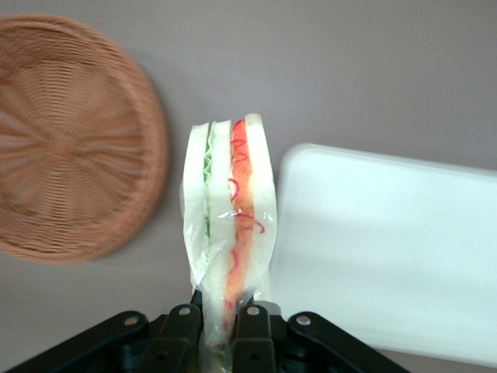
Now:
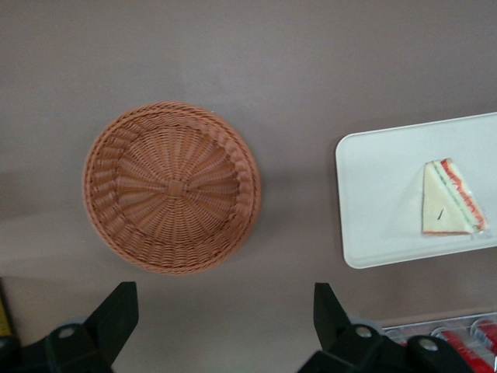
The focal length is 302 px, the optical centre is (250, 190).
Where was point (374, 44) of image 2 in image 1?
[375, 42]
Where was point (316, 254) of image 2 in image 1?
hidden
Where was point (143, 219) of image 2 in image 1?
[11, 173]
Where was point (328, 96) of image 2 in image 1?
[297, 90]
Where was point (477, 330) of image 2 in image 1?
out of view
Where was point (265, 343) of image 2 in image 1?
out of view
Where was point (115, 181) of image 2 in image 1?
out of view
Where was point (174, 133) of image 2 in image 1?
[82, 73]
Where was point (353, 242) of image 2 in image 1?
[279, 293]
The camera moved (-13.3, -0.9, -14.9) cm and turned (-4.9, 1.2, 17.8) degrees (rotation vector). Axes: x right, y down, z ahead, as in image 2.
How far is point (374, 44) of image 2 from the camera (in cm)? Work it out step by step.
Same point in image 1: (375, 42)
Lens distortion: small
Without the rotation = (375, 42) rotated by (4.9, -1.2, -17.8) degrees = (317, -22)
Disparity in y = -22 - 44 = -66 px
Pixels from centre = -22 - 190 = -212 px
Depth = (focal length · move down - pixels from centre · move ahead) / disparity = (302 · (-0.9) - (-212) · (-14.9)) / (-66) = (-271.8 - 3158.8) / (-66) = -3430.6 / (-66) = 52.0 cm
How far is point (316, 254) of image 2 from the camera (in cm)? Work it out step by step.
Same point in image 1: hidden, so can't triangulate
Estimated depth ≈ 59.3 cm
